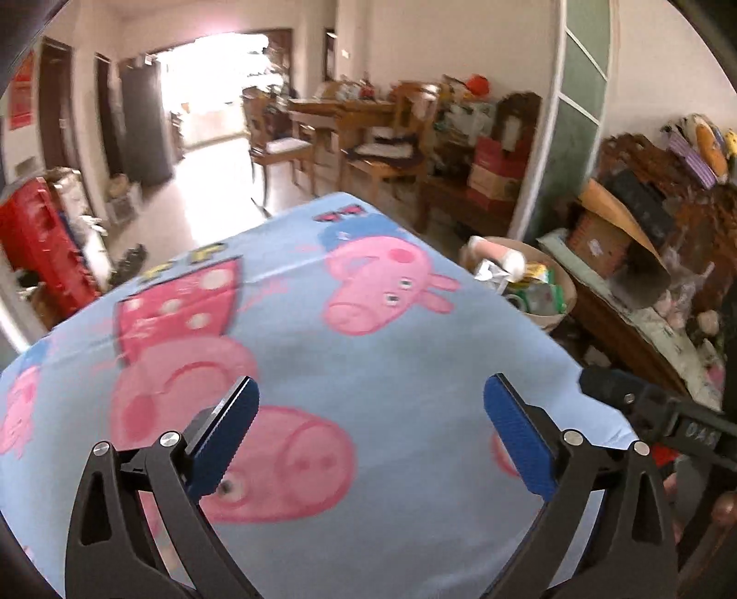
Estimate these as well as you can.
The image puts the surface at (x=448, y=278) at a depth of 13.9 inches.
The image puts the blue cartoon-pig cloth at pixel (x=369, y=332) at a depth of 11.2 inches.
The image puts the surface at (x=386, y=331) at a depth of 11.3 inches.
